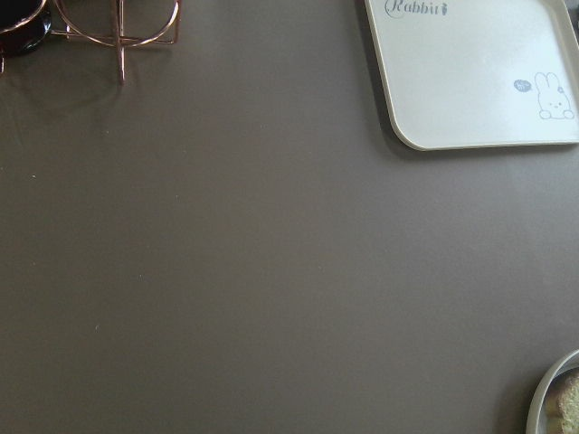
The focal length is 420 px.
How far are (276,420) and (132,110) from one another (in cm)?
28.1

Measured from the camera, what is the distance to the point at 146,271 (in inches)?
12.98

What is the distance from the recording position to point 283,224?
0.375m

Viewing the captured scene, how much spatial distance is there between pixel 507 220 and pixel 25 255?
0.458 meters

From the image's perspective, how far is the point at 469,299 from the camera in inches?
16.59

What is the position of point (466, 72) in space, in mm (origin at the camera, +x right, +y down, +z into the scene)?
(204, -170, 485)

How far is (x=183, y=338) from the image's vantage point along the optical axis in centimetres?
32.8

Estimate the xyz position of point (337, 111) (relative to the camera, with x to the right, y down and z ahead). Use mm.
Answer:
(48, -107, 419)

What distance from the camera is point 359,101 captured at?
0.430m

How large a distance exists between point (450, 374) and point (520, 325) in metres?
0.102

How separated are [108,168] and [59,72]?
0.089 m

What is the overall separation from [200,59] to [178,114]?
5.9 centimetres

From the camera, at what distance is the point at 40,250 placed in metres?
0.309

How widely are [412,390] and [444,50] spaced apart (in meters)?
0.370

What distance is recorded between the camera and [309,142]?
0.401 meters

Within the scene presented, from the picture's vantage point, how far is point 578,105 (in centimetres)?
53.6

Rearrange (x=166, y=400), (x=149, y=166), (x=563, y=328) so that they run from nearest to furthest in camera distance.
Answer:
(x=166, y=400), (x=149, y=166), (x=563, y=328)

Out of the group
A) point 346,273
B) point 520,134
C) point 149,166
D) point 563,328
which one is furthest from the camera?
point 520,134

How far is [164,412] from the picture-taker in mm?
312

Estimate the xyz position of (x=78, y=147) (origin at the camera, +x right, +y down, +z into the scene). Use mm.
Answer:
(-168, -57, 333)

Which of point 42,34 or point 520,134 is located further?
point 520,134

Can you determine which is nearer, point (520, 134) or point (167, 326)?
point (167, 326)

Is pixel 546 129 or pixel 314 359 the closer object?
pixel 314 359
